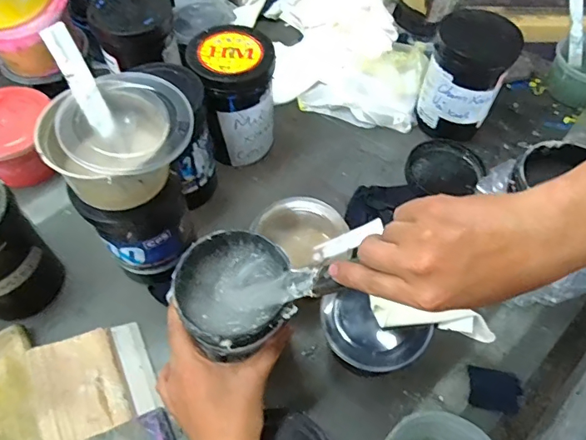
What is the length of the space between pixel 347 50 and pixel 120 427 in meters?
0.669

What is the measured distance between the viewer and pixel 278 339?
1.460ft

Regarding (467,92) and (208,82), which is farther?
(467,92)

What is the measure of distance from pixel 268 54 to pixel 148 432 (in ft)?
1.486

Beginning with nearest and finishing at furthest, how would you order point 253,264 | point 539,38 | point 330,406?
1. point 253,264
2. point 330,406
3. point 539,38

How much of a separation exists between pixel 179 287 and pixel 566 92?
0.731 m

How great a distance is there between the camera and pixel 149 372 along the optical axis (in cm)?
53.2

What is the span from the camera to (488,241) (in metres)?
0.284

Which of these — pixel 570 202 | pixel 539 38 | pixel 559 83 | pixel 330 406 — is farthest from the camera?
pixel 539 38

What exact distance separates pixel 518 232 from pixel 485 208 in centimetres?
2.3

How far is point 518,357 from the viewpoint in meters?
0.548

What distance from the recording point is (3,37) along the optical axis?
0.629m

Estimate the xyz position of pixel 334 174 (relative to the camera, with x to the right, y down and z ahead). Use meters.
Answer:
(0.063, -0.069, 0.708)

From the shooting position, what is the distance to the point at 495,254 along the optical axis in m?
0.284

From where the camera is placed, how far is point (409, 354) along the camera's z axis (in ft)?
1.569

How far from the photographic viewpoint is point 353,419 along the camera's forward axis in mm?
513

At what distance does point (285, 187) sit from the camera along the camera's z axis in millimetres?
700

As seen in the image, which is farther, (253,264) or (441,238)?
(253,264)

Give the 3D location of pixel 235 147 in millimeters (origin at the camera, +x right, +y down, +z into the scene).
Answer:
(-83, -104, 666)

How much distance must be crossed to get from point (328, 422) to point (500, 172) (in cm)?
34.1

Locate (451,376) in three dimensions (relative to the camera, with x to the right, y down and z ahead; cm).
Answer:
(18.3, 18.0, 53.8)

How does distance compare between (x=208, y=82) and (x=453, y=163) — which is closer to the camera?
(x=208, y=82)

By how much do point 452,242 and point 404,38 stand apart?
62.9 cm
